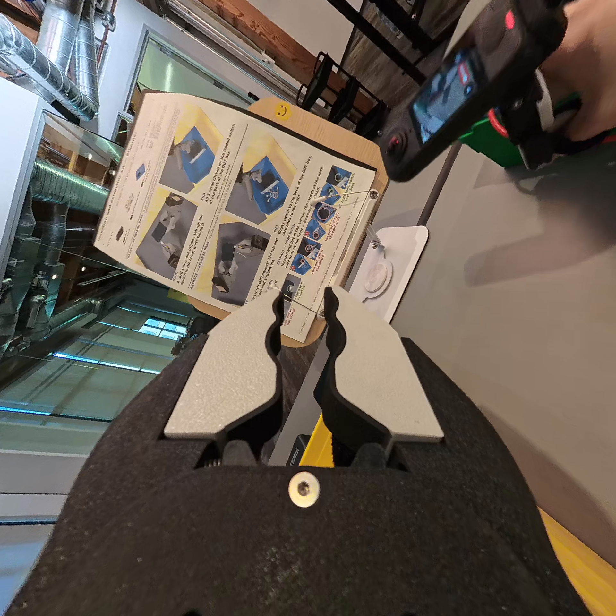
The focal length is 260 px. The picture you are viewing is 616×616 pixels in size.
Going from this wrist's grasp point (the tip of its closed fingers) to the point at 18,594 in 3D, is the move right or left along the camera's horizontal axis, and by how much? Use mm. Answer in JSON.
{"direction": "left", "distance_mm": 44}

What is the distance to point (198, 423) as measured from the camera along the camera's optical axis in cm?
6.4

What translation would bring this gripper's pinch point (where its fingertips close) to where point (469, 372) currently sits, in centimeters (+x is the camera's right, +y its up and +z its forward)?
(20.1, -8.8, 17.6)

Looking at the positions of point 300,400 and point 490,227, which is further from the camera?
point 300,400

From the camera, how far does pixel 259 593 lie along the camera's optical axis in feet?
0.12

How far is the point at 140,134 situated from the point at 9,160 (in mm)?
2509

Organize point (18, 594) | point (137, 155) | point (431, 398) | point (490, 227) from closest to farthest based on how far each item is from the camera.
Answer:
point (18, 594) → point (431, 398) → point (490, 227) → point (137, 155)

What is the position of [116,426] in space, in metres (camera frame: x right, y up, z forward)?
(-0.047, -0.029, 0.063)

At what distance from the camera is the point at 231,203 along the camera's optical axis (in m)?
0.39

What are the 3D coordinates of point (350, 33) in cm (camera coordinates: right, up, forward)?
(70.4, 455.3, 428.2)

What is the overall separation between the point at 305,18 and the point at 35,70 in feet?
12.62

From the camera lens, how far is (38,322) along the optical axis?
135.01 inches

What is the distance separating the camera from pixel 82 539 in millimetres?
45

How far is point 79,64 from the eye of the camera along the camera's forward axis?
2.44 metres

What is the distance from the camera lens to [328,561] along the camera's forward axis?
4.1 centimetres

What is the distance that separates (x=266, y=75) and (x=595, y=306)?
5.03m

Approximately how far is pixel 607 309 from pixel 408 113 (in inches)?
9.75

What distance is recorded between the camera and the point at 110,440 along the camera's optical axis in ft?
0.20

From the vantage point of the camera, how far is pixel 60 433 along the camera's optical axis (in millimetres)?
2644

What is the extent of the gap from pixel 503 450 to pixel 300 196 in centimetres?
39.5

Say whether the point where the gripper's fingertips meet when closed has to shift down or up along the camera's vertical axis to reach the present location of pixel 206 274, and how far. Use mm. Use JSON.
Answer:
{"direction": "up", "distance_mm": 44}

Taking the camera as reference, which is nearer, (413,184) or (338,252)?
(338,252)

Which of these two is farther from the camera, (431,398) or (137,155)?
(137,155)

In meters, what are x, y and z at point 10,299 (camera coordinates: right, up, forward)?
(-3.112, 0.089, 2.705)

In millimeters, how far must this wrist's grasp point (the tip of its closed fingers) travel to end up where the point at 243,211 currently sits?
303

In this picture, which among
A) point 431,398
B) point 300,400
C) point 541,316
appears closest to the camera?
point 431,398

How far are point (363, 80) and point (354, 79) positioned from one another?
144.3cm
